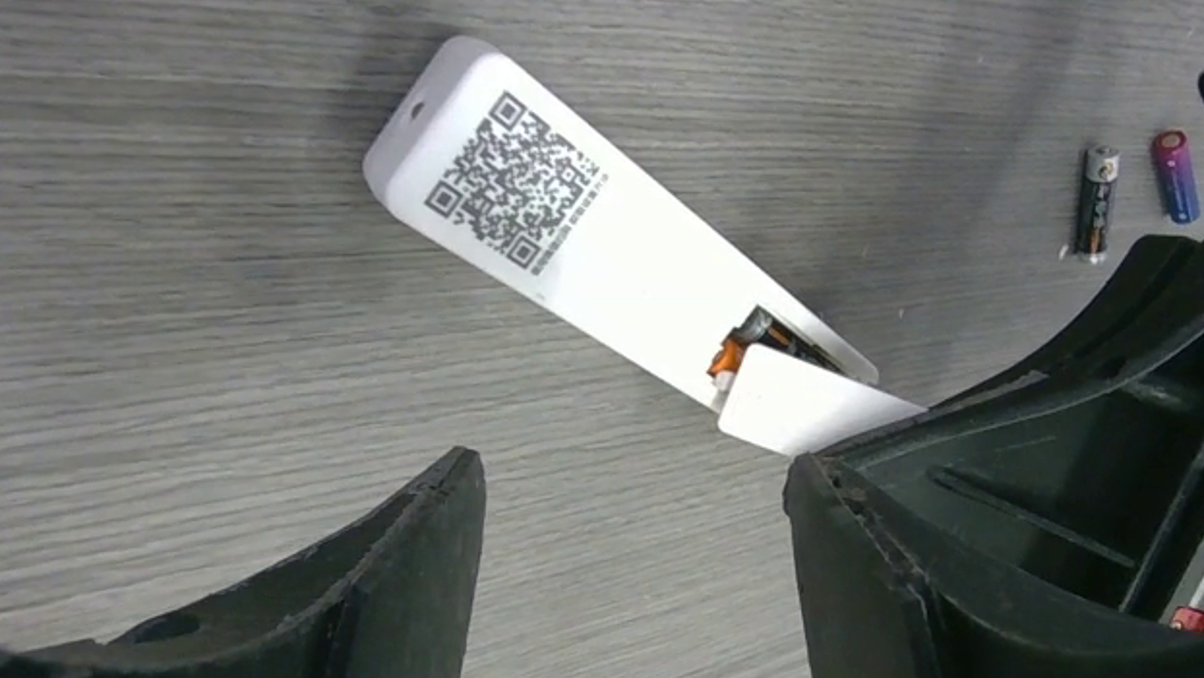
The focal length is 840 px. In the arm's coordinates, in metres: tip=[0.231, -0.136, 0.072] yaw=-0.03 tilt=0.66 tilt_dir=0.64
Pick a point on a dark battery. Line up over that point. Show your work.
Dark battery: at (1102, 165)
Going straight down, the gripper lands at: (512, 335)
Error right in the image: about 0.211 m
Error up in the image: about 0.014 m
Image right, in the arm's axes = (cos(yaw), sin(yaw)) = (cos(-0.03), sin(-0.03)) = (1.000, -0.030)
Image up, in the arm's axes = (-sin(yaw), cos(yaw)) = (0.030, 1.000)
Move = error right * image right + error up * image up = 0.211 * (1.000, -0.030) + 0.014 * (0.030, 1.000) = (0.211, 0.008) m
New position = tip + move = (0.231, -0.136) + (0.211, 0.008) = (0.442, -0.128) m
Distance to move = sqrt(0.211^2 + 0.008^2) = 0.211 m
Already lined up (within 0.02 m)? 0.211 >= 0.02, so no
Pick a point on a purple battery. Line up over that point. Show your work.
Purple battery: at (1170, 148)
Going straight down, the gripper lands at: (512, 335)
Error right in the image: about 0.252 m
Error up in the image: about 0.016 m
Image right, in the arm's axes = (cos(yaw), sin(yaw)) = (cos(-0.03), sin(-0.03)) = (1.000, -0.030)
Image up, in the arm's axes = (-sin(yaw), cos(yaw)) = (0.030, 1.000)
Move = error right * image right + error up * image up = 0.252 * (1.000, -0.030) + 0.016 * (0.030, 1.000) = (0.252, 0.008) m
New position = tip + move = (0.231, -0.136) + (0.252, 0.008) = (0.483, -0.128) m
Distance to move = sqrt(0.252^2 + 0.008^2) = 0.252 m
Already lined up (within 0.02 m)? 0.252 >= 0.02, so no
